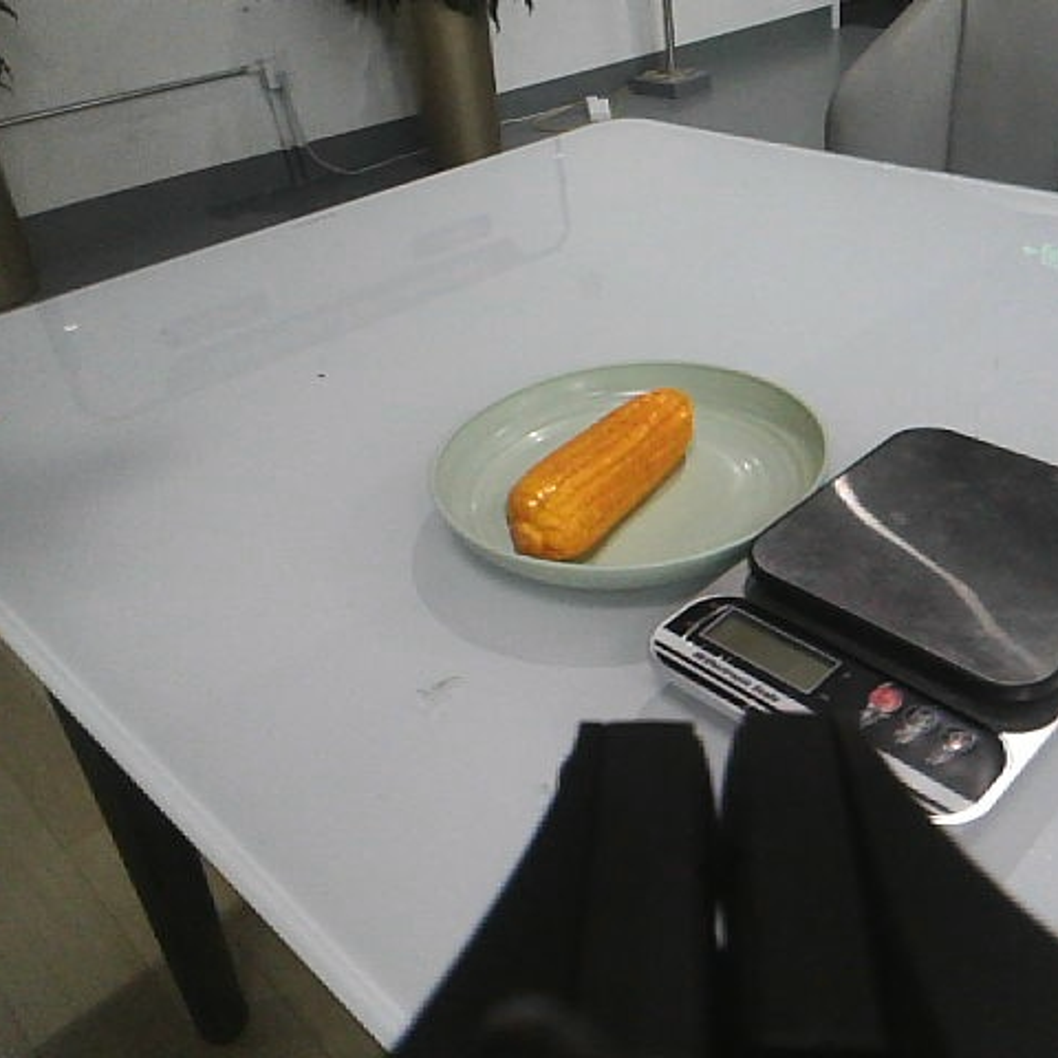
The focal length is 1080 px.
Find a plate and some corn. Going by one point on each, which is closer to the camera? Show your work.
Plate: pixel (754, 457), depth ~ 57.2 cm
Corn: pixel (583, 490), depth ~ 49.4 cm
Comparison: 49.4 < 57.2
Closer: corn
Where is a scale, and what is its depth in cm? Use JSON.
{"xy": [942, 596], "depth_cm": 42.0}
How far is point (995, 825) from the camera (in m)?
0.375
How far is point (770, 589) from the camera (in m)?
0.442
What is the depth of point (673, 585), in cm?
49.8
